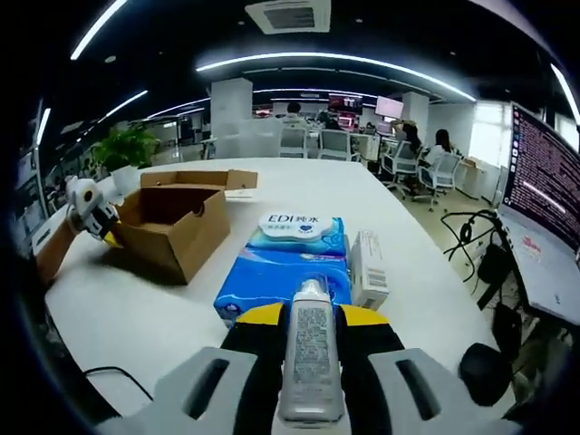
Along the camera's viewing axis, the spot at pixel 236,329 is 7.3 centimeters out.
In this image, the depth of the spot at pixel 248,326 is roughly 7.5 centimeters.
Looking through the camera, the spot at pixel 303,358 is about 6.4 centimeters away.
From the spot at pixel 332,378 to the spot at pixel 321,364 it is 0.8 centimeters.
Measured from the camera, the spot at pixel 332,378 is 5.3 centimeters away.
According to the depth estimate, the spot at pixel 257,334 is 7.0 centimeters from the camera.
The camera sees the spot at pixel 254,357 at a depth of 5.3 centimeters.
